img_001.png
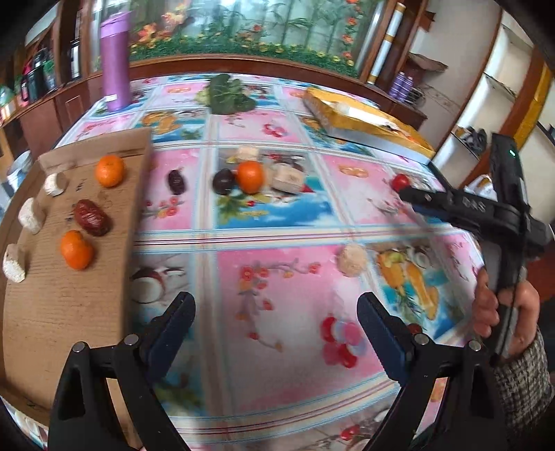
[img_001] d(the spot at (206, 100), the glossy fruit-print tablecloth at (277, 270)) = 12.9 in.
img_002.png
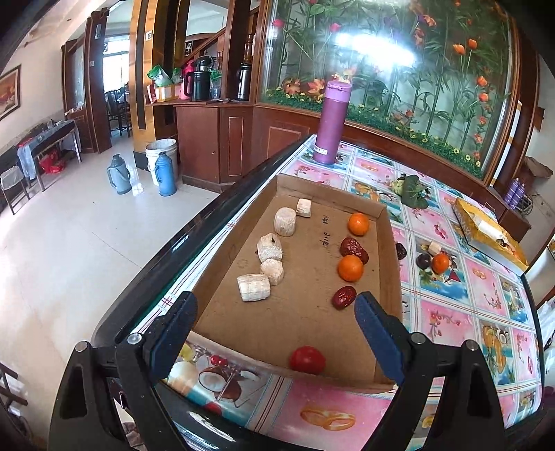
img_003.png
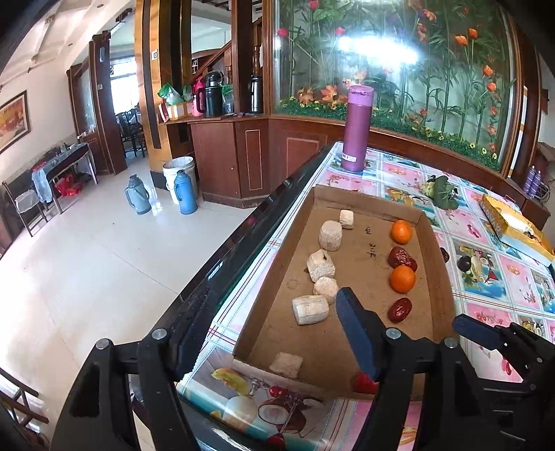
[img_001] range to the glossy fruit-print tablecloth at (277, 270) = 6.8 in.
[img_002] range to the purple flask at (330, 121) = 18.1 in.
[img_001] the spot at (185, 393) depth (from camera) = 4.0 in.
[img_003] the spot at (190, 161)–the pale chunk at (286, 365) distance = 73.4 in.
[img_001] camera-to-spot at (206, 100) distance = 12.3 in.
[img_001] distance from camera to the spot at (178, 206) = 7.5 in.
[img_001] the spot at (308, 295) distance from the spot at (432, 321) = 5.8 in.
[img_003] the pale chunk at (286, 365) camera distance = 5.8 in.
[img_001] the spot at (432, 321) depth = 6.6 in.
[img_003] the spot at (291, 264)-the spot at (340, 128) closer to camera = The spot at (291, 264).
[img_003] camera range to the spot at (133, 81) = 108.2 in.
